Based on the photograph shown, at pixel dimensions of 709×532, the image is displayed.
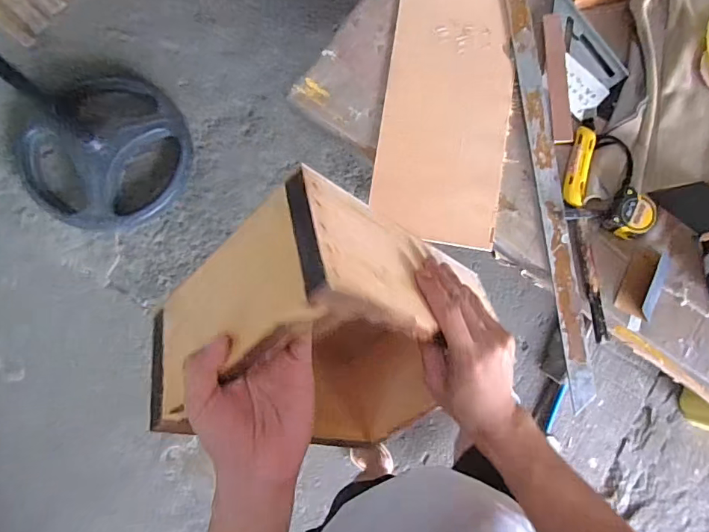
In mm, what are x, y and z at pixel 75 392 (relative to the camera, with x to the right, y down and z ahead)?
(-809, 384, 1489)

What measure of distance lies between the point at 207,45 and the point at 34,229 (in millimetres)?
758

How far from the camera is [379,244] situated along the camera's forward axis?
0.384 metres

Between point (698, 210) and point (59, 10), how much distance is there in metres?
1.890

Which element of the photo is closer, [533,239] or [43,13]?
[533,239]

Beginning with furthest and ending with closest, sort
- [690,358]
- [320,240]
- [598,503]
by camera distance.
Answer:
[690,358]
[598,503]
[320,240]

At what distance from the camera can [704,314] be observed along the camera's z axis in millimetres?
652

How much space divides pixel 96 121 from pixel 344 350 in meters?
1.310

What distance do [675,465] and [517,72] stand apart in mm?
1355

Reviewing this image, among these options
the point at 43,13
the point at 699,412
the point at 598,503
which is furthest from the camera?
the point at 43,13

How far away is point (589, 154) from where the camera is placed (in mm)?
691

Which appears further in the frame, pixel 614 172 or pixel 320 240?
pixel 614 172

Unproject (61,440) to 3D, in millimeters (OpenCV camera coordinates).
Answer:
(-843, 522, 1472)

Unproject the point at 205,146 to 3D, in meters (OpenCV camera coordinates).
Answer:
(-0.437, -0.358, 1.537)

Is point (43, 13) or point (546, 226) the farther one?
point (43, 13)

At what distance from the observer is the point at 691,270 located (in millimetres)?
668

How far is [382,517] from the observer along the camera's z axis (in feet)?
1.660

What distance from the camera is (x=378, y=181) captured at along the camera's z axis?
2.304ft

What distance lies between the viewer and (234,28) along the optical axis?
1676 mm

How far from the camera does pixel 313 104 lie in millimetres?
737

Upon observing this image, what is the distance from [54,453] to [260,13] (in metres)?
1.532

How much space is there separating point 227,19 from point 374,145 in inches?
49.28

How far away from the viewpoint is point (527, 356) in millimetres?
1400
